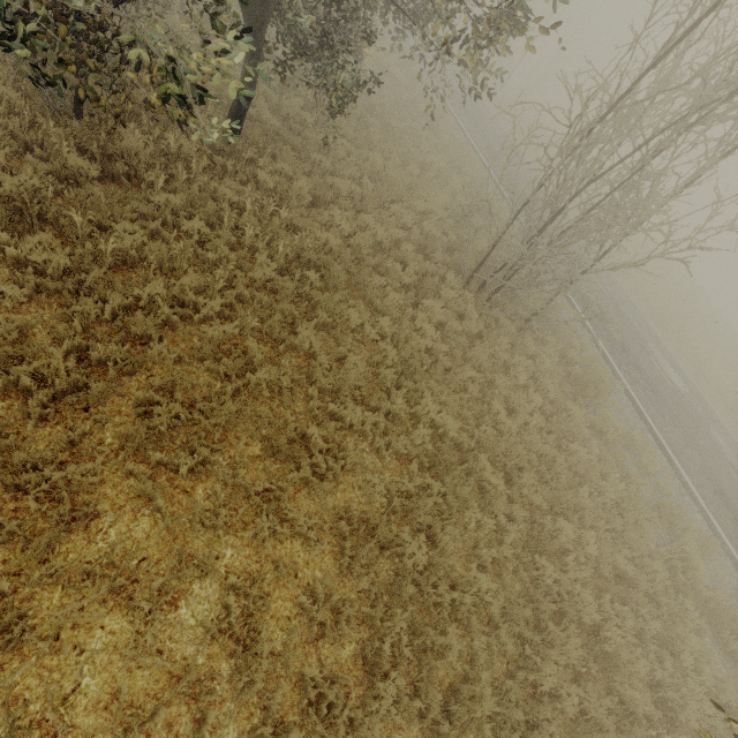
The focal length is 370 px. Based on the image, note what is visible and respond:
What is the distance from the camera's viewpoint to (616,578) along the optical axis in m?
8.08

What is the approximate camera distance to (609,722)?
17.9 ft

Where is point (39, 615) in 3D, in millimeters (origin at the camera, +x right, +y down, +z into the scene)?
(-3286, 2458, 3684)

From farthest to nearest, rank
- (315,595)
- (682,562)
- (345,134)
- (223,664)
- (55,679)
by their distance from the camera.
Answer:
(345,134)
(682,562)
(315,595)
(223,664)
(55,679)

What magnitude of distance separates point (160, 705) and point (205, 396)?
11.7 feet

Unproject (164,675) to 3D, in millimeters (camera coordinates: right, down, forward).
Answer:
(-2154, 3222, 3883)

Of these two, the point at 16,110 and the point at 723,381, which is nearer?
the point at 16,110

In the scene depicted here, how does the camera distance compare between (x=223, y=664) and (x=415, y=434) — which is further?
(x=415, y=434)

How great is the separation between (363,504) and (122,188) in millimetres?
7500

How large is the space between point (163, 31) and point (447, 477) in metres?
7.73

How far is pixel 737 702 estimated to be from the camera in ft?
23.8

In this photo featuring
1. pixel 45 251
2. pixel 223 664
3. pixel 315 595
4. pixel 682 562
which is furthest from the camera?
pixel 682 562

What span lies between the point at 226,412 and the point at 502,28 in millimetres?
7221

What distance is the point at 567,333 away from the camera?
13.5 m

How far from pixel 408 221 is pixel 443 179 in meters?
5.26

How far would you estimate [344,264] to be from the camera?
8.72 meters

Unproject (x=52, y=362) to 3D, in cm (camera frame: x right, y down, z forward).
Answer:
(-382, -8, 445)

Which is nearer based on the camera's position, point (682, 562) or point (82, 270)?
point (82, 270)

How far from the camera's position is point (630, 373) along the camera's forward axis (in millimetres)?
13922

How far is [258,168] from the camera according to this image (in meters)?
8.80

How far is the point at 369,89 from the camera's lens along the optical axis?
9258 mm

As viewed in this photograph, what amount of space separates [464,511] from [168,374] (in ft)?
17.4

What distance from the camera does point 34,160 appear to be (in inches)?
242
